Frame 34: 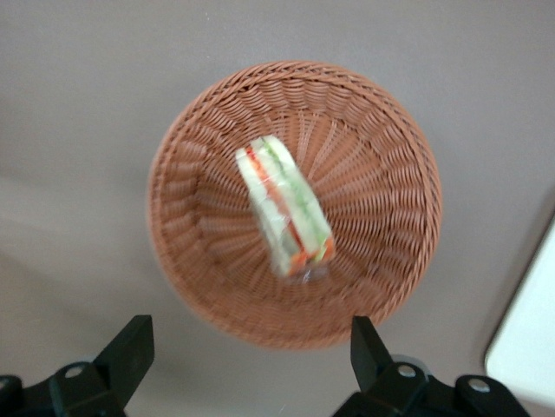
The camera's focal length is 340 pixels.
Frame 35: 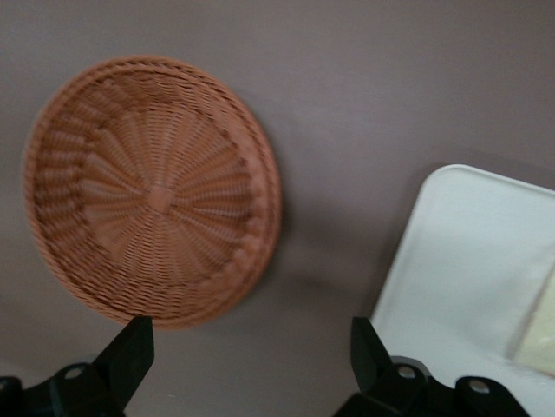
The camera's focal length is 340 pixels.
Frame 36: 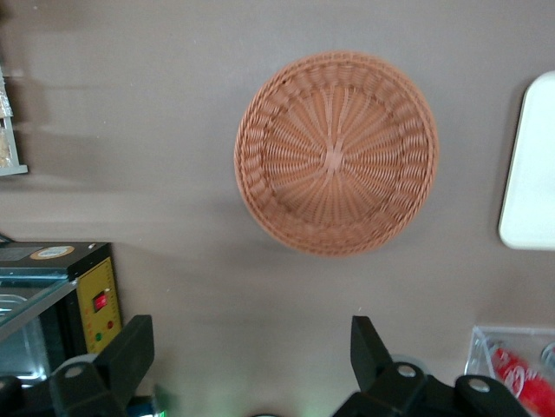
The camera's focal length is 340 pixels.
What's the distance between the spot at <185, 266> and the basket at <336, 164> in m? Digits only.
0.317

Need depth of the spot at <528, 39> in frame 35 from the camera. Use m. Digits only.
0.324

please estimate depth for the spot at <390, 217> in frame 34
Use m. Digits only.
0.368

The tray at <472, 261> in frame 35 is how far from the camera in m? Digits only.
0.361

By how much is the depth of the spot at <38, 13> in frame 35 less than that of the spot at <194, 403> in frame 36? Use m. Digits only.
0.274

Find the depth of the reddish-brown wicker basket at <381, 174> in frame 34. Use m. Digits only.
0.363

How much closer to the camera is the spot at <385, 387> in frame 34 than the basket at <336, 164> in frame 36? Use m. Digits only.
0.433

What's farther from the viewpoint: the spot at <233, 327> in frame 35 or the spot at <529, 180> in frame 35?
spot at <233, 327> in frame 35

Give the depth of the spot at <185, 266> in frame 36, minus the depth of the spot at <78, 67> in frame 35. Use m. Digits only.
0.199

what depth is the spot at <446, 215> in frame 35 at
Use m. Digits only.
0.358

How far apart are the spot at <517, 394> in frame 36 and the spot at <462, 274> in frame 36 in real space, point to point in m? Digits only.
0.195

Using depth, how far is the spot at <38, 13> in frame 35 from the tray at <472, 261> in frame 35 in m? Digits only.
0.575

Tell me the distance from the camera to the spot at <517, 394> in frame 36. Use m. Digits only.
0.528

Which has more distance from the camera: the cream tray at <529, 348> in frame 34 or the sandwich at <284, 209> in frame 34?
cream tray

